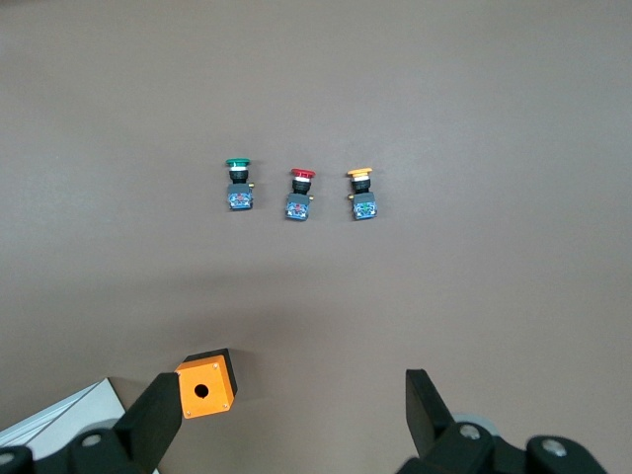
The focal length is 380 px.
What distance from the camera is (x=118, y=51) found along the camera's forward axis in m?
0.598

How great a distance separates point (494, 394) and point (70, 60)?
34.69 inches

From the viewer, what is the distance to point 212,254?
62.4cm

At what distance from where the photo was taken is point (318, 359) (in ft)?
2.092

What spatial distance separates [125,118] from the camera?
60.6cm

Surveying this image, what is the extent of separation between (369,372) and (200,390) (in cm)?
27.2

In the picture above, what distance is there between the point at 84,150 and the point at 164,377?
0.598 meters

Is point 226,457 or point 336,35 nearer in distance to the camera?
point 336,35

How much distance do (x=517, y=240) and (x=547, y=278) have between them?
82 mm

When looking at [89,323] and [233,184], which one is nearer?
[233,184]

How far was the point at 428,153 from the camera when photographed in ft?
2.001

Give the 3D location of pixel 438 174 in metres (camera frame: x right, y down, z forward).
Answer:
(0.194, -0.103, 0.613)

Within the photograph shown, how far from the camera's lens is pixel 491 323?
0.632m

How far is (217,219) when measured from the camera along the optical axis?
0.619 meters

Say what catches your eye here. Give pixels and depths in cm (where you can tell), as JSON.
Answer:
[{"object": "green button", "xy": [237, 183], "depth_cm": 59.9}, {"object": "orange box", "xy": [205, 384], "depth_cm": 57.6}, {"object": "cabinet", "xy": [59, 411]}]

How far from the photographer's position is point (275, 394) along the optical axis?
2.109 feet

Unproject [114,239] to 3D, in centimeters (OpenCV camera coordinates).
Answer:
(-33.4, 0.1, 62.2)
